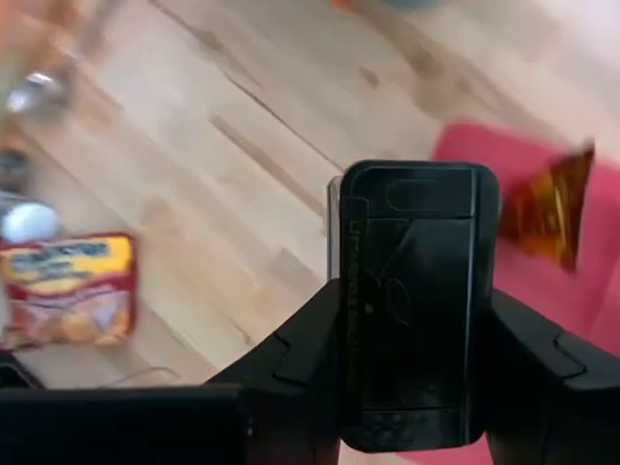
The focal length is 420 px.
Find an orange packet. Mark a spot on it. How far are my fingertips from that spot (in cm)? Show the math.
Where the fingertips would meet: pixel (413, 302), depth ≈ 10.9 cm
Orange packet: pixel (69, 277), depth ≈ 37.7 cm
Ahead = object depth − fingertip depth = 37.7 − 10.9 = 26.8 cm
Right of the fingertips ≈ -28.6 cm
Down from the fingertips ≈ 2.4 cm
Distance = √(ahead² + right² + down²) = √(26.8² + (-28.6)² + 2.4²) = 39.3 cm
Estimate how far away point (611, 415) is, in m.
0.052
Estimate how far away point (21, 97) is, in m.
0.428
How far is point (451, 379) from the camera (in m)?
0.084
